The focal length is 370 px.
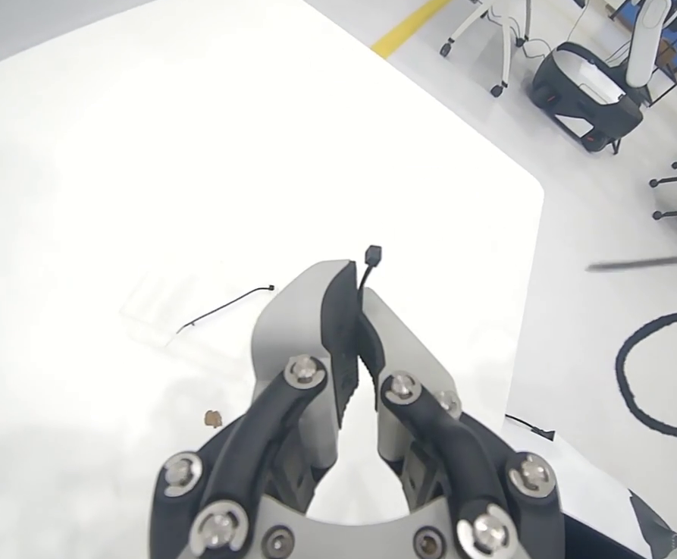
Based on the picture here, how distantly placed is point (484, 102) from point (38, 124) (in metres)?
2.225

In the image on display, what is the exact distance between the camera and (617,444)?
1289mm

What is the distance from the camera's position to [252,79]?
0.443 m

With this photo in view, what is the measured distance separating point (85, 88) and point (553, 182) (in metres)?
2.167

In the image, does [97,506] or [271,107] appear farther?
[271,107]

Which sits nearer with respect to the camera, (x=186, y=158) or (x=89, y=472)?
(x=89, y=472)

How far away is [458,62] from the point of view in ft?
7.018

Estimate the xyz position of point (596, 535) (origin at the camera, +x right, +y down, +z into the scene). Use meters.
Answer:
(0.473, 0.473, 0.605)

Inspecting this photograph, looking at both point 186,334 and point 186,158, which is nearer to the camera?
point 186,334

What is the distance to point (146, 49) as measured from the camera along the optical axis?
402 millimetres

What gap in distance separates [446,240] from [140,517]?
396mm

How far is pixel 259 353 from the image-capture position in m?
0.095

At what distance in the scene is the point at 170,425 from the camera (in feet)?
0.827

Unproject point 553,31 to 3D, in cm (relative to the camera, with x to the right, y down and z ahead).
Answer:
(180.3, -210.2, 291.8)

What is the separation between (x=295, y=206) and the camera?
0.380 m

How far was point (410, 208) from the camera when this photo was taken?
17.53 inches

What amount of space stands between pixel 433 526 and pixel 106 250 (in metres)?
0.312

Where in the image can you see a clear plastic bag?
(156, 314)
